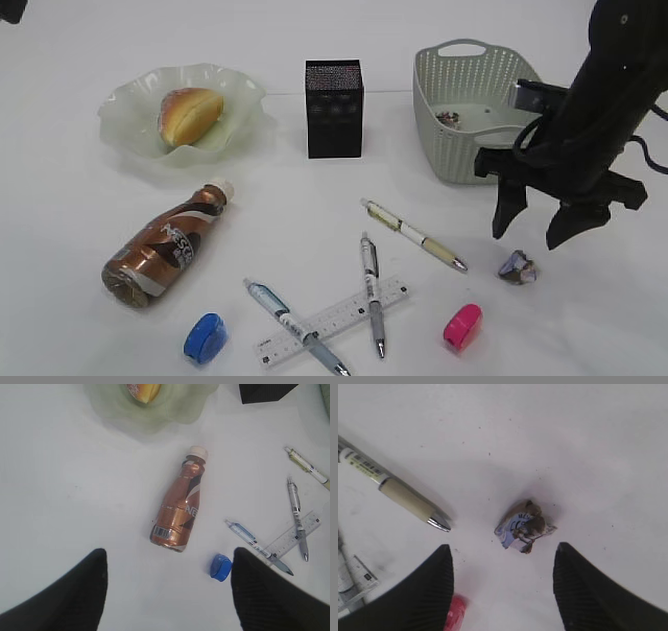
### If the end effector travels 5.8 cm straight along where it's pointed, does it stop short of the pink sharpener seen at (455, 613)?
nope

### how much sideways and how much vertical for the gripper to target the pink sharpener seen at (455, 613)
Reply in plain English.
In its own frame, the gripper should go toward the pink sharpener seen at (455, 613) by 3.4 cm left and 8.5 cm down.

